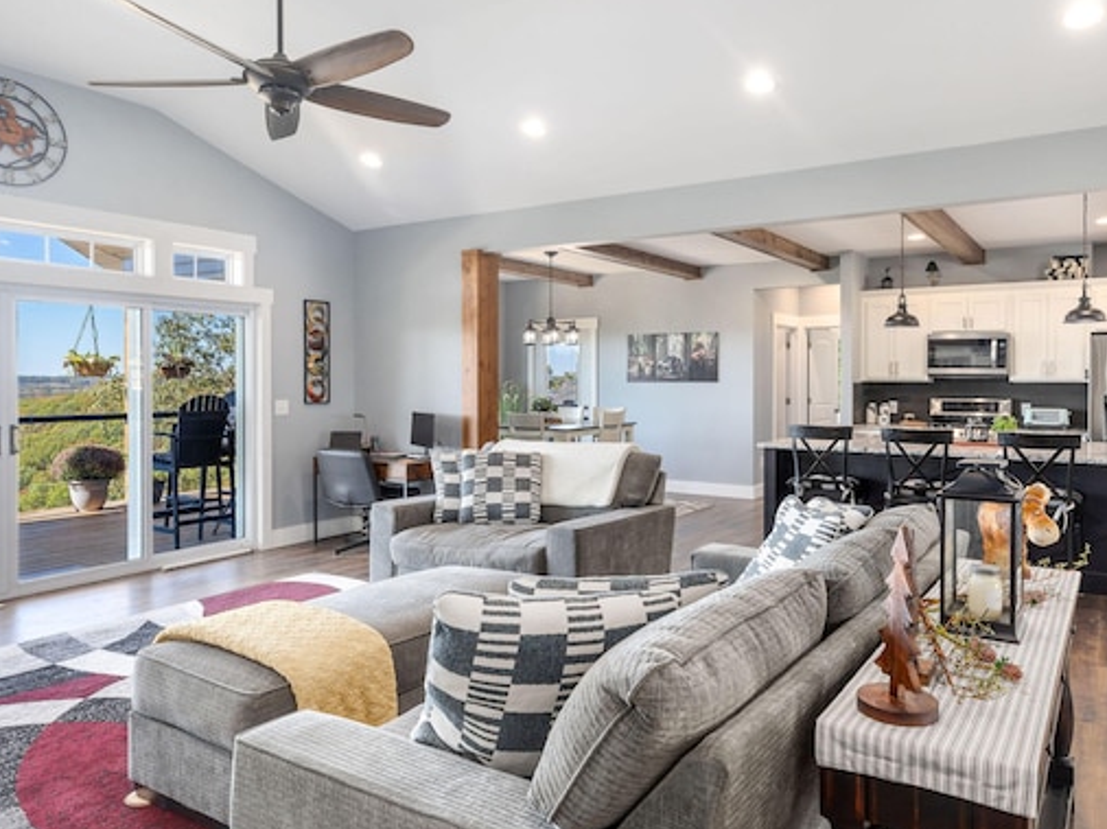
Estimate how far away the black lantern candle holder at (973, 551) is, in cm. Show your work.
Opposite edges: (979, 468), (983, 637)
Actual size ~ 36.3 cm
Apparent size = sqrt((983 - 979)**2 + (637 - 468)**2) = 169 px
Focal length ~ 830 px
Depth = focal length * actual size / apparent size = 830 * 36.3 / 169 = 178.3 cm
